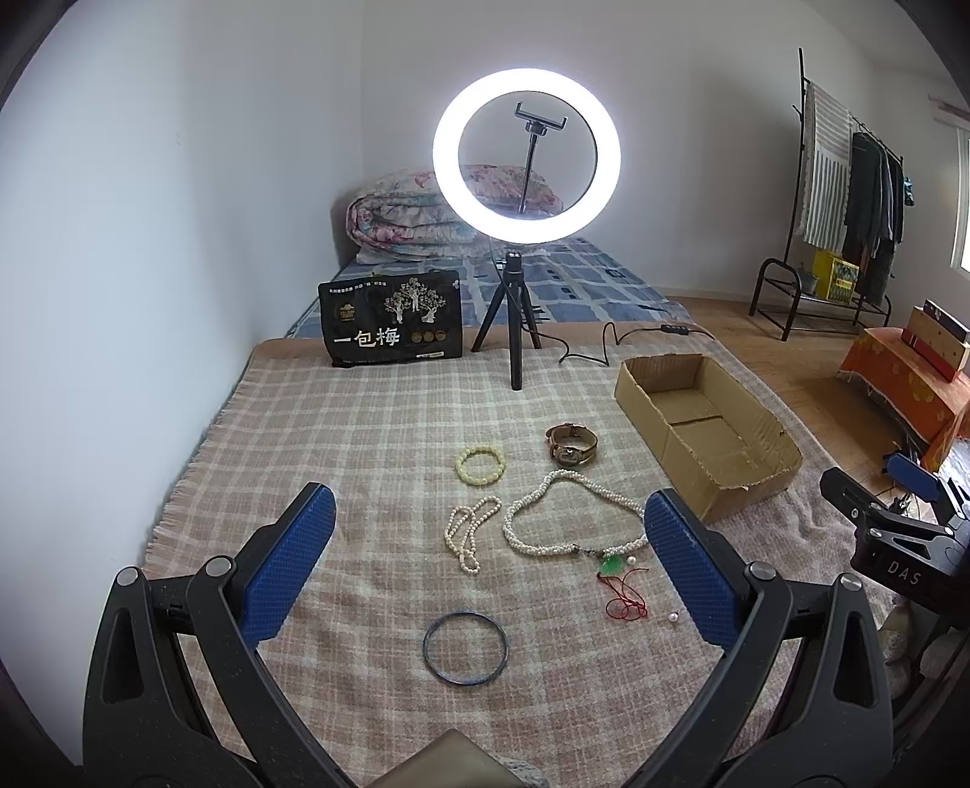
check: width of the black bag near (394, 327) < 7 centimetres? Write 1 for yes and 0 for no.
0
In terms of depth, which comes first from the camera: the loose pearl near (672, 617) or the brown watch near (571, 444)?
the loose pearl
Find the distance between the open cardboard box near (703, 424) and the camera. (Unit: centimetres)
roughly 47.6 centimetres
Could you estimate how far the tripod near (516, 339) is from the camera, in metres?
roughly 0.569 metres
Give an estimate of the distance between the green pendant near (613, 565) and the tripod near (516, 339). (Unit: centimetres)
roughly 36.0 centimetres
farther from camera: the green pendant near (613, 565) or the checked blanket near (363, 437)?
the checked blanket
